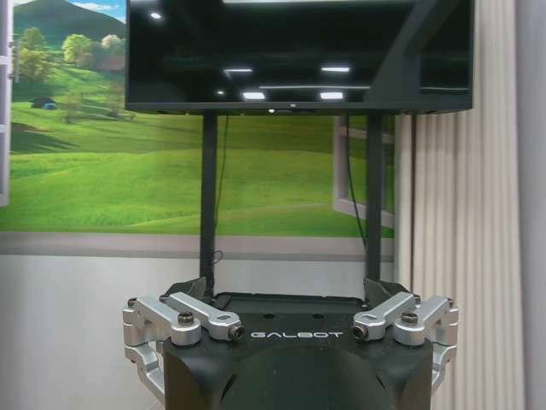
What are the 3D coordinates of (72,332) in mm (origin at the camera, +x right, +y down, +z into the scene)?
(-704, 447, 1187)

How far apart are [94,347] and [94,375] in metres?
0.10

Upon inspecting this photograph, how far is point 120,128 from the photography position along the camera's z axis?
118.6 cm

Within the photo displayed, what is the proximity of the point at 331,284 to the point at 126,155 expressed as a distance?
851mm

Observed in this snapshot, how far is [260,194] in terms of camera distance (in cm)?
116.7

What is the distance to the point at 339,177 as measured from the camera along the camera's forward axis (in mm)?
1158

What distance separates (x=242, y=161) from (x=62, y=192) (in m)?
0.66

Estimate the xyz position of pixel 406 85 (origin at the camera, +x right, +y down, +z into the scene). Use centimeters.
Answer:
(37.2, -33.0, 89.8)

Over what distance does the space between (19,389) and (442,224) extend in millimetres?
1550

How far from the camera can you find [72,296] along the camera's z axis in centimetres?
118.7

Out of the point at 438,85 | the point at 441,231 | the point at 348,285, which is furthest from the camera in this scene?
the point at 348,285

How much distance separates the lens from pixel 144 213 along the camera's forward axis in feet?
3.87

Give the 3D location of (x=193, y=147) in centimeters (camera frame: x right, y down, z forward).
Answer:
(-26.6, -21.2, 117.6)

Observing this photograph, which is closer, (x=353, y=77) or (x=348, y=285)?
(x=353, y=77)

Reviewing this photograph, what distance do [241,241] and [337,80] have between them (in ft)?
1.97

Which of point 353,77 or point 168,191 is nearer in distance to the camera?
point 353,77

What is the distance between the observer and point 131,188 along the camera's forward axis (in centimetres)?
118.2

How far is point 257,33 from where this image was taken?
920 mm

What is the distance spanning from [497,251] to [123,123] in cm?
129.3

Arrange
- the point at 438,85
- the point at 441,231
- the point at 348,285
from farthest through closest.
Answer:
the point at 348,285, the point at 441,231, the point at 438,85

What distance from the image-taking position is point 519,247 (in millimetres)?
1002

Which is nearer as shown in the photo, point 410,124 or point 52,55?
point 410,124

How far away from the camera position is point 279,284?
3.816 feet
